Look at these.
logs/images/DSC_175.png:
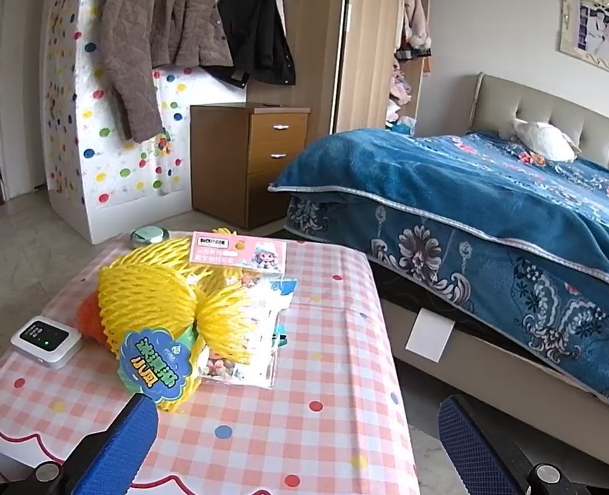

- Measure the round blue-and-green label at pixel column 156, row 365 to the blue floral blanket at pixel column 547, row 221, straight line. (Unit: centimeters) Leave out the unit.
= 60.4
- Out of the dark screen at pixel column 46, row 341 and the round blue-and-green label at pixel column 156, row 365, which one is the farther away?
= dark screen
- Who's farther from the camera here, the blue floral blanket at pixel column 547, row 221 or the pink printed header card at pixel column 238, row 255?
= blue floral blanket
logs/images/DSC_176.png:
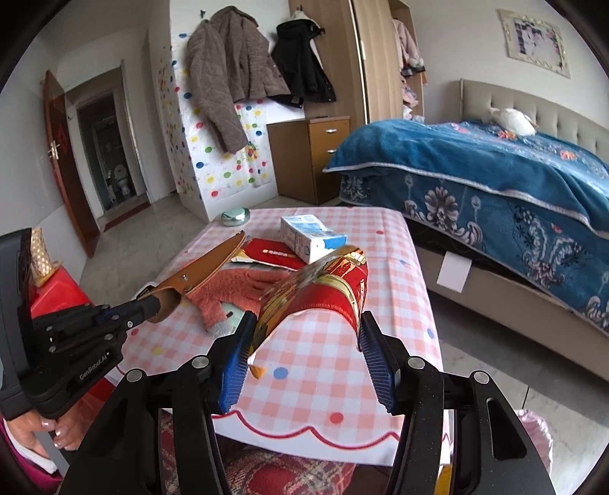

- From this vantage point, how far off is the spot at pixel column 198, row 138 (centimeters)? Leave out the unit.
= 123.5
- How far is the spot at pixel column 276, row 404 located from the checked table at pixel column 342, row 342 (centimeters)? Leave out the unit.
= 9.6
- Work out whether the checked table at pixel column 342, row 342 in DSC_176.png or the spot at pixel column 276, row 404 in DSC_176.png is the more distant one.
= checked table at pixel column 342, row 342 in DSC_176.png
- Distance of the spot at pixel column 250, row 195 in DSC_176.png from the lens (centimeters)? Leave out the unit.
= 166.1
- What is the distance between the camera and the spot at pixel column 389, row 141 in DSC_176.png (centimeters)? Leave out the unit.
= 47.9
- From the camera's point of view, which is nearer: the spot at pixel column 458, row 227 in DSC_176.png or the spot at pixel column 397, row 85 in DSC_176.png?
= spot at pixel column 458, row 227 in DSC_176.png
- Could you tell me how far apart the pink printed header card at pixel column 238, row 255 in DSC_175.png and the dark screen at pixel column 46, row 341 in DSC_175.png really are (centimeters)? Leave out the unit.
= 24.0
